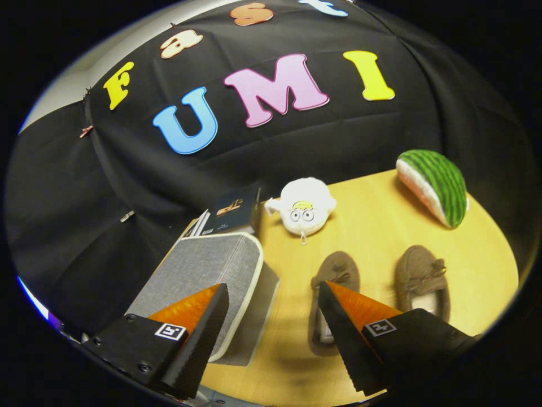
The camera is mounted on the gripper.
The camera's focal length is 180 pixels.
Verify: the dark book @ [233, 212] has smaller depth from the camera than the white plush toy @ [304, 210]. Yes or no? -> no
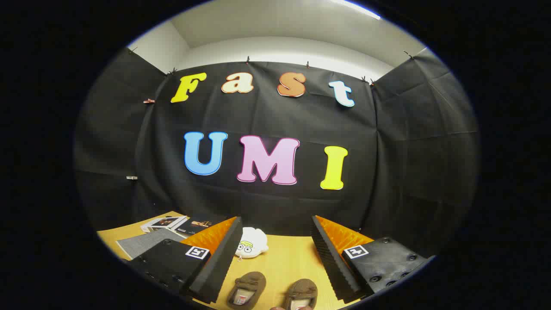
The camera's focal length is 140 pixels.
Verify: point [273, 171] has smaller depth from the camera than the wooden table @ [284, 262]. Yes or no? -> no
